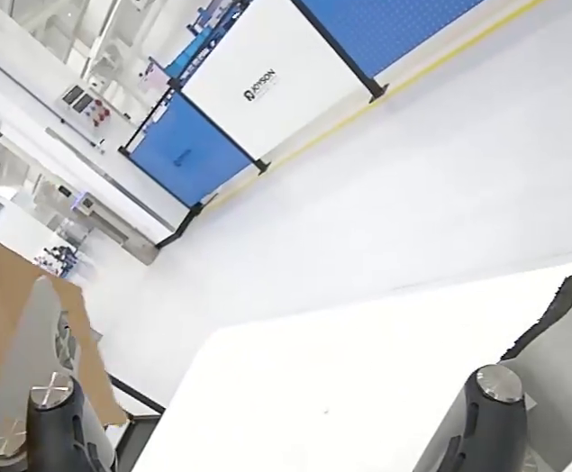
- the spot at <346, 31> or the spot at <450, 147> in front: The spot at <450, 147>
- proximity winner the spot at <394, 77> vs the spot at <187, 231>: The spot at <394, 77>
- farther item, the spot at <37, 103> vs the spot at <417, 59>: The spot at <37, 103>
- spatial distance the spot at <417, 59> to the spot at <318, 232>: 1.49m
- depth to the spot at <318, 232>: 2.37m
- the spot at <346, 31> / the spot at <450, 147> distance: 1.39m
